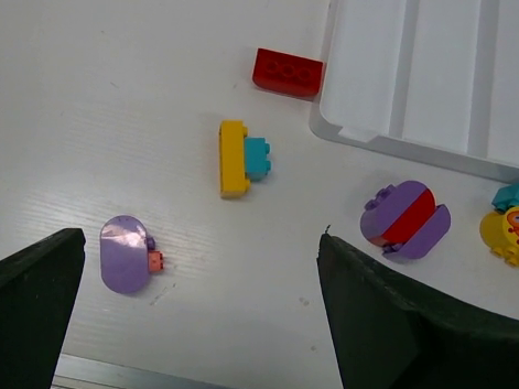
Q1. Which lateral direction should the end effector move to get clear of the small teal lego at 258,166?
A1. left

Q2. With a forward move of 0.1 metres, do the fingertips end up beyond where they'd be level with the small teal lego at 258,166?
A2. No.

